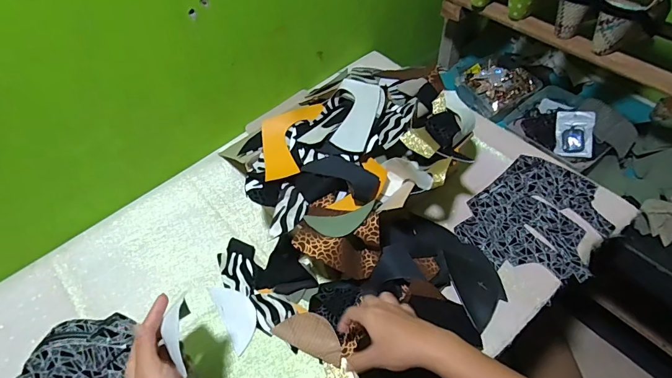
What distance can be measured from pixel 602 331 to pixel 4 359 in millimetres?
1421

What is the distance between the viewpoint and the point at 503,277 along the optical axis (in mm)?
599

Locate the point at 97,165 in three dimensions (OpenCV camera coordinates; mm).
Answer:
(-389, -39, 639)

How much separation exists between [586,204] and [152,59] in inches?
28.53

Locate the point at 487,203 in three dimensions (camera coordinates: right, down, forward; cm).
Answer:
(25.7, 2.5, 66.6)

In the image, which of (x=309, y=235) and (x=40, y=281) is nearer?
(x=309, y=235)

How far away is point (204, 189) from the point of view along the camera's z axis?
725 millimetres

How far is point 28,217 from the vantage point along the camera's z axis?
24.30 inches

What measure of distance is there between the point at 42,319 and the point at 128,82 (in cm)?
38.7

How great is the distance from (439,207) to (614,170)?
16.47 inches

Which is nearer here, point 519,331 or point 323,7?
point 519,331

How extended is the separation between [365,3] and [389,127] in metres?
0.36

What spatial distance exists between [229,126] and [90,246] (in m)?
0.33

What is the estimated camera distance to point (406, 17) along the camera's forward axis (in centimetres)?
92.2

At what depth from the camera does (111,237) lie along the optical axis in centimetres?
68.0

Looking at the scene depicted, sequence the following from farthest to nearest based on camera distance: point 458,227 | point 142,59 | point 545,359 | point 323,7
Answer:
point 545,359 > point 323,7 > point 458,227 > point 142,59

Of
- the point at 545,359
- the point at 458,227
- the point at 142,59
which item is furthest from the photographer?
the point at 545,359

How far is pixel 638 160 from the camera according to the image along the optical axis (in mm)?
821

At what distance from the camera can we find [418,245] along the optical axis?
627 millimetres

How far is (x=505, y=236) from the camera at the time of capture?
63.0 cm

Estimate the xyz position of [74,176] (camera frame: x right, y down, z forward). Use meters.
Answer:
(-0.418, -0.019, 0.626)

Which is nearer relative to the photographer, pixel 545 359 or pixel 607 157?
pixel 607 157

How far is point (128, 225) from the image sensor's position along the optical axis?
0.69m
